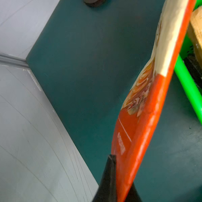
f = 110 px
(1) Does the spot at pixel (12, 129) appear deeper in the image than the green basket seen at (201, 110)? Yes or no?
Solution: Yes.
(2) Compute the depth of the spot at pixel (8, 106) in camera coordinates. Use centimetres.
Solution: Around 42.2 centimetres.
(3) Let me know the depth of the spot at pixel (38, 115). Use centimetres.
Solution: Around 46.0 centimetres.
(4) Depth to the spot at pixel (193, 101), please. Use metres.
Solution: Around 0.154 metres.
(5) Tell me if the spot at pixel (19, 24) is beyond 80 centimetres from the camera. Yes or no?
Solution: No.
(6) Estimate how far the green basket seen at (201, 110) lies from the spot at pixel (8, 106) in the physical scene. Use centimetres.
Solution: Around 52.5 centimetres.
